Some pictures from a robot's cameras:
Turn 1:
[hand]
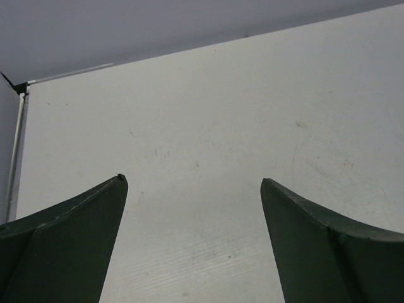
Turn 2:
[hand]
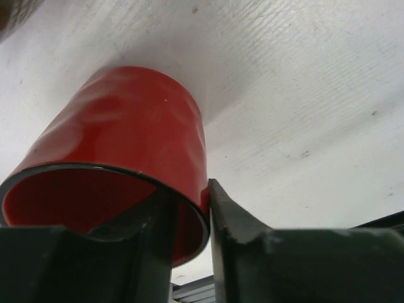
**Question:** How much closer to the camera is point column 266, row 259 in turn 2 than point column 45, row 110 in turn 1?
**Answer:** 17.4 in

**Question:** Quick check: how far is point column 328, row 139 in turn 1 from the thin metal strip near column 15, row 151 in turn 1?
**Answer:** 21.6 in

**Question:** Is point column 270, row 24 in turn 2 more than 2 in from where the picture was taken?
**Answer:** yep

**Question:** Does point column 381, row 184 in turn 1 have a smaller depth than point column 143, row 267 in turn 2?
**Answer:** nope

